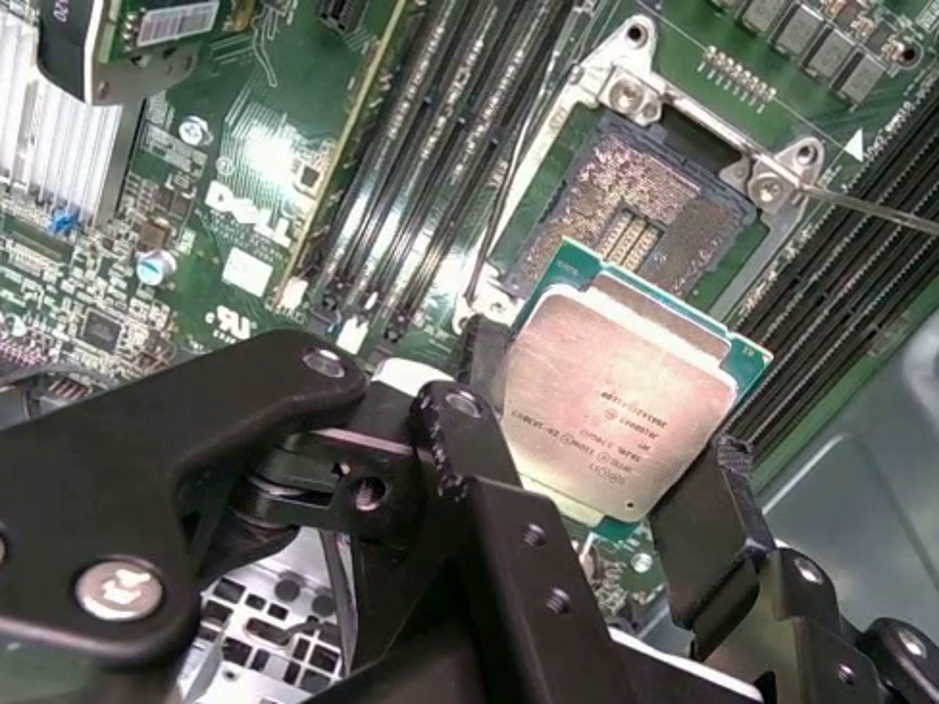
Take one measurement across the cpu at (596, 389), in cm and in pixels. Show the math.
Physical size ≈ 4.3 cm
Opposite edges: (508, 338), (701, 451)
Size in pixels = √((701 − 508)² + (451 − 338)²) = 224 px
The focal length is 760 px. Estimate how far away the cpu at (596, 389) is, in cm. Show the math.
Distance = focal length × physical size / size in pixels = 760 × 4.3 / 224 = 14.6 cm
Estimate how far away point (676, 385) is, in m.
0.140
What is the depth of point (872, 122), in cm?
20.1
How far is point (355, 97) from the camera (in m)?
0.205
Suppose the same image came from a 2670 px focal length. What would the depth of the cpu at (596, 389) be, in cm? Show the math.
Distance = focal length × physical size / size in pixels = 2670 × 4.3 / 224 = 51.3 cm
